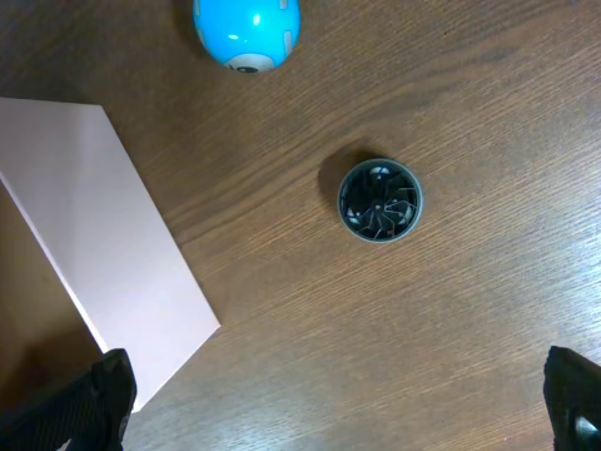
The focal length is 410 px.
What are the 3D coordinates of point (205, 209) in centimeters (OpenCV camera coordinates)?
(-6.9, -1.2, 30.3)

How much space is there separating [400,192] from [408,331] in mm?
107

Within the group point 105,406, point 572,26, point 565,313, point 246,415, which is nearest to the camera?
point 105,406

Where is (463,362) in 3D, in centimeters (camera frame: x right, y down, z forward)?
(11.7, 9.8, 28.1)

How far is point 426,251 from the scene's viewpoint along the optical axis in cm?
27.0

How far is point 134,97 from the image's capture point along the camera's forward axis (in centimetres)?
29.6

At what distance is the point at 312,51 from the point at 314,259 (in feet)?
0.46

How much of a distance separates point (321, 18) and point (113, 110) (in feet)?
0.54

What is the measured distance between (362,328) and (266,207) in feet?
0.37

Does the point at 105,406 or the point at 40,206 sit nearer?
the point at 105,406

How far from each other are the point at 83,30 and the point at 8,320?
0.836 ft

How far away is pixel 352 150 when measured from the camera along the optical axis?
26.6 centimetres

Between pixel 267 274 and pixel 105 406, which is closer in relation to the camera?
pixel 105 406

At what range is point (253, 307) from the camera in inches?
12.32

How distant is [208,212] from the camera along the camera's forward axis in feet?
0.99

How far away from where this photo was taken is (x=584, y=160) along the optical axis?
0.23 meters

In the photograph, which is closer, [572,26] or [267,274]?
[572,26]

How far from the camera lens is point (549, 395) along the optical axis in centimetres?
8.9

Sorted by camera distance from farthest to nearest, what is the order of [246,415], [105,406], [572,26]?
[246,415], [572,26], [105,406]

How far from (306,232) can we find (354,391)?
5.09 inches

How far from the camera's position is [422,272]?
27.4cm

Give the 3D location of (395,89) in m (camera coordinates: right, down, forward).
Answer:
(0.060, -0.085, 0.251)

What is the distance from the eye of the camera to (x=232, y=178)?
0.958 feet
